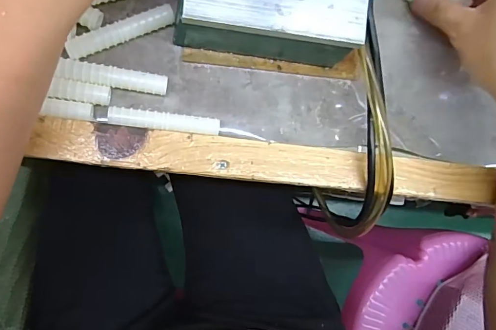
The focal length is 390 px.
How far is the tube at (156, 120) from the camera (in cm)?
28.4
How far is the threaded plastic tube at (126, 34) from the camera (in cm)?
27.9
